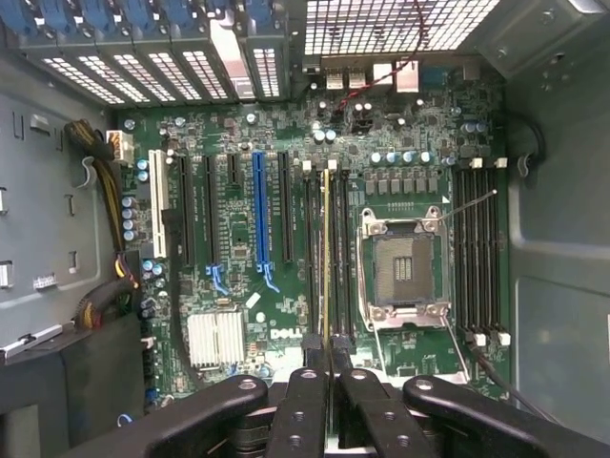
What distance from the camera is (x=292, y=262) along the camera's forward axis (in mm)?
313

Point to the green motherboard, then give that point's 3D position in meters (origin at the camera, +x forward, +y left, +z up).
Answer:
[287,316], at (0.315, 0.014, -0.069)

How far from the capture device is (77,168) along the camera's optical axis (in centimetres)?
26.1

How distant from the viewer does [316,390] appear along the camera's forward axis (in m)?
0.099

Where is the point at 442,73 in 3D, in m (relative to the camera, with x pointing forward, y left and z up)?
(0.304, -0.113, 0.130)

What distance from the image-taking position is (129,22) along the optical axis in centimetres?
19.5

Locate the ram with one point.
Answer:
(326,259)

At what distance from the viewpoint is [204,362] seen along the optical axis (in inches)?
12.14

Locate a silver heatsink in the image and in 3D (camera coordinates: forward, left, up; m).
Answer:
(214, 336), at (0.308, 0.073, -0.084)

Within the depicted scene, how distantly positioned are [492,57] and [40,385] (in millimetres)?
337

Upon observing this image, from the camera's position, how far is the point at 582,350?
0.788 feet

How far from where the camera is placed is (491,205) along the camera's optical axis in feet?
1.017

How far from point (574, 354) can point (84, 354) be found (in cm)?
31.1

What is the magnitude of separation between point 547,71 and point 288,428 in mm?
277

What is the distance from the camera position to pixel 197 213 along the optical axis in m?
0.311

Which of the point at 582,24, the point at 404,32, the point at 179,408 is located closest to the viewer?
the point at 179,408

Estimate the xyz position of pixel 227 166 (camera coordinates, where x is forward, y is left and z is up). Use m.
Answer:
(0.310, 0.063, 0.055)

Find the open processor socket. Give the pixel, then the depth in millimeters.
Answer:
[405,262], 313 millimeters

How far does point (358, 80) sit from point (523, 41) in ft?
0.374

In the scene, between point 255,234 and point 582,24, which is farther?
point 255,234

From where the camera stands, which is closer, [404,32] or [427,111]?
[404,32]
